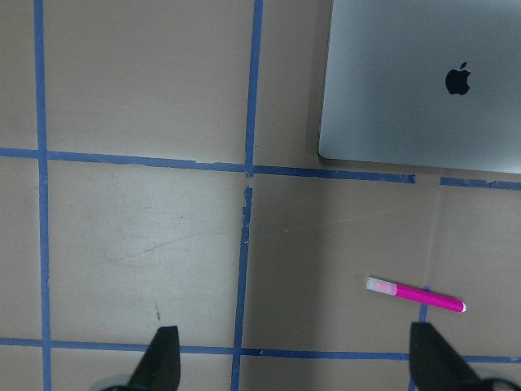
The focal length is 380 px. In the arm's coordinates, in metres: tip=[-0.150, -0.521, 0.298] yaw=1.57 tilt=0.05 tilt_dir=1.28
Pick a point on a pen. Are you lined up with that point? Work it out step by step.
Pen: at (378, 285)
Going straight down, the gripper lands at: (262, 212)
Error right in the picture ≈ 0.146 m
Error up in the picture ≈ -0.098 m
Picture right, in the arm's axes = (cos(yaw), sin(yaw)) = (cos(1.57), sin(1.57)) = (0.001, 1.000)
Picture up, in the arm's axes = (-sin(yaw), cos(yaw)) = (-1.000, 0.001)
Move = error right * picture right + error up * picture up = 0.146 * (0.001, 1.000) + (-0.098) * (-1.000, 0.001) = (0.098, 0.146) m
Target = tip + move = (-0.150, -0.521) + (0.098, 0.146) = (-0.052, -0.375) m
Length of the move = sqrt(0.098^2 + 0.146^2) = 0.176 m
Lined up (within 0.02 m)? 0.176 >= 0.02, so no
